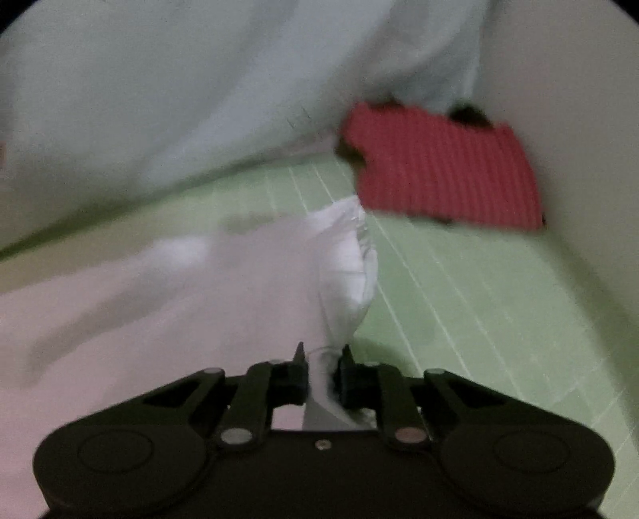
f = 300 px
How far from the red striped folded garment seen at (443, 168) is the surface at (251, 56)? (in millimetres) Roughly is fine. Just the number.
284
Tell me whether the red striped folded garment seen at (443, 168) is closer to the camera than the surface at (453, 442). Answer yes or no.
No.
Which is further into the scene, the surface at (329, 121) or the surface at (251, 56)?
surface at (329, 121)
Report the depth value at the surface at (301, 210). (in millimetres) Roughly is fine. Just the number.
362
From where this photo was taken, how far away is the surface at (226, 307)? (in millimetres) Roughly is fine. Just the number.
230
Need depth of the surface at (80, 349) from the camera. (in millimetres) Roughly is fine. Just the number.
202
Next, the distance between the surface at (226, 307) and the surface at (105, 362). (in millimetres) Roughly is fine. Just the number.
128
